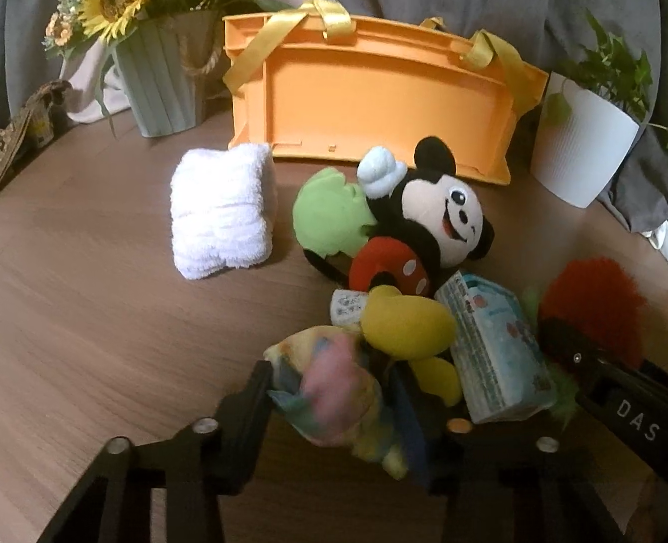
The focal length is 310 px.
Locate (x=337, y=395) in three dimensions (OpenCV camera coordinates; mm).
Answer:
(1, 41, 95)

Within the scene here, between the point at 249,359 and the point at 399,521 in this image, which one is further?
the point at 249,359

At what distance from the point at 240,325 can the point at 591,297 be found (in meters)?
0.185

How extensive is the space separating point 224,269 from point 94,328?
9.2cm

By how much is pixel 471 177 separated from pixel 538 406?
232 millimetres

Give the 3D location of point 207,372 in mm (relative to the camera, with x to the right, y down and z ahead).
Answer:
(-61, 48, 133)

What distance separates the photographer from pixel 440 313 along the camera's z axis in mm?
106

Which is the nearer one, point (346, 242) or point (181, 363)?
point (181, 363)

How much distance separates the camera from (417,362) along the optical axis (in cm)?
12.0

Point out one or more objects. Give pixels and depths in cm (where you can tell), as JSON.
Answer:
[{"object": "green plush", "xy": [333, 215], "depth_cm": 16.9}, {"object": "Mickey Mouse plush", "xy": [430, 230], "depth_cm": 15.5}, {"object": "tissue pack", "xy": [495, 345], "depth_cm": 11.1}, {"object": "pastel tie-dye soft toy", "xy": [335, 395]}, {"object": "white plant pot", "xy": [585, 145]}, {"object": "folded white towel", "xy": [223, 210], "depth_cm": 14.2}]

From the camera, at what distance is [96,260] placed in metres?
0.176

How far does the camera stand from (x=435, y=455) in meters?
0.065

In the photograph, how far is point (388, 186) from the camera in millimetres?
135

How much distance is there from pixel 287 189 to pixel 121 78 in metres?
0.281

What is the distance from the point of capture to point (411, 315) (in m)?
0.105

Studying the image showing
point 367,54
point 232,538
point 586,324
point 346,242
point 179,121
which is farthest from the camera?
point 179,121

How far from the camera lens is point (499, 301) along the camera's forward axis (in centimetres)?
13.0

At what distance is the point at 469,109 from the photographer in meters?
0.231
